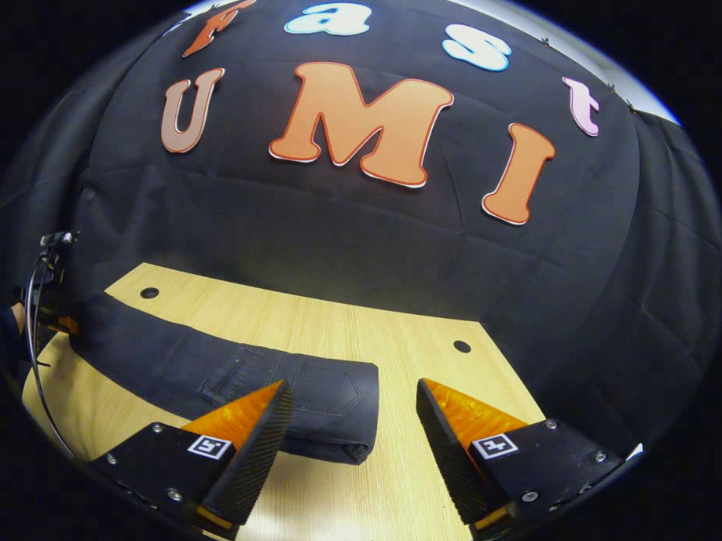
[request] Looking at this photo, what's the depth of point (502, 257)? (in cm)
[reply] Point (502, 257) sits about 65.1 cm away.
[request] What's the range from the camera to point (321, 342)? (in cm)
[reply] Approximately 53.5 cm.
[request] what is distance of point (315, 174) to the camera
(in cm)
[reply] Its depth is about 52.1 cm.
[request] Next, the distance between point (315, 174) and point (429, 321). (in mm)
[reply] About 559 mm.
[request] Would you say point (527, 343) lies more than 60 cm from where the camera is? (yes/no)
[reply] yes
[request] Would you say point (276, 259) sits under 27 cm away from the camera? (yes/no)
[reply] no
